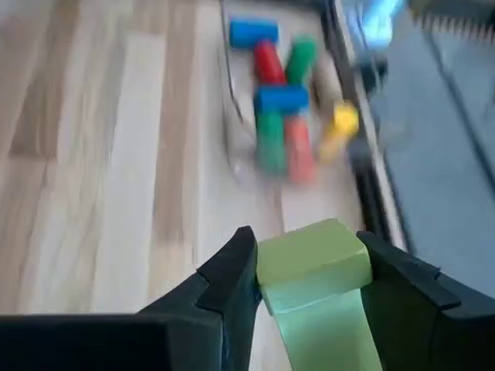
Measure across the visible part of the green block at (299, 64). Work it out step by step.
Real size ≈ 5.6 cm
Edge pixels: (294, 84), (308, 36)
Size in the image = √((308 − 294)² + (84 − 36)²) = 50 px
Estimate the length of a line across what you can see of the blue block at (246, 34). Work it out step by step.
Real size ≈ 6.5 cm
Edge pixels: (229, 34), (278, 34)
Size in the image = 278 − 229 = 49 px
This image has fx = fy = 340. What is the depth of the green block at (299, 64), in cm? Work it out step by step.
Distance = focal length × real size / size in the image = 340 × 5.6 / 50 = 38.1 cm
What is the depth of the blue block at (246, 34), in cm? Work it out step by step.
Distance = focal length × real size / size in the image = 340 × 6.5 / 49 = 45.1 cm
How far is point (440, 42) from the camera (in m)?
2.106
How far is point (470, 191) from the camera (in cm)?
159.9
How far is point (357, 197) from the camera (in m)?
0.394
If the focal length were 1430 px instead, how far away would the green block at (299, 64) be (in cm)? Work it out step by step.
Distance = focal length × real size / size in the image = 1430 × 5.6 / 50 = 160.2 cm
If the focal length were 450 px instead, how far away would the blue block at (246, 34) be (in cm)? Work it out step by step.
Distance = focal length × real size / size in the image = 450 × 6.5 / 49 = 59.7 cm
